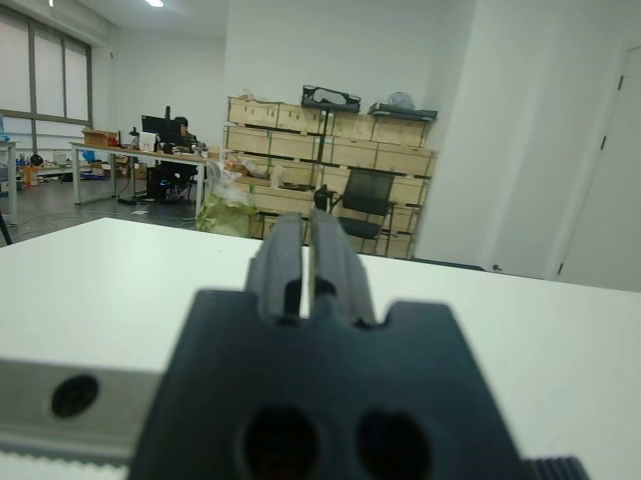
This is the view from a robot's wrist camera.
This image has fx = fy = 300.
(1) Which is farther away in this picture, point (415, 125) or point (515, 102)? Format: JSON
Solution: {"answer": "point (415, 125)"}
(2) Is point (86, 181) nearer than 2.6 metres to the camera or not? Format: JSON
Solution: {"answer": false}
(3) Compared with point (261, 101), is point (572, 427) closer to the camera? Format: JSON
Solution: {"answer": true}
(4) Can you tell how far point (256, 42) is from the camera? Give it in meters. Format: JSON
Solution: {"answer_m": 2.76}
(5) What's the spatial distance between point (572, 427) and point (269, 105)? Give it in meters. Format: JSON
Solution: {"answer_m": 2.68}
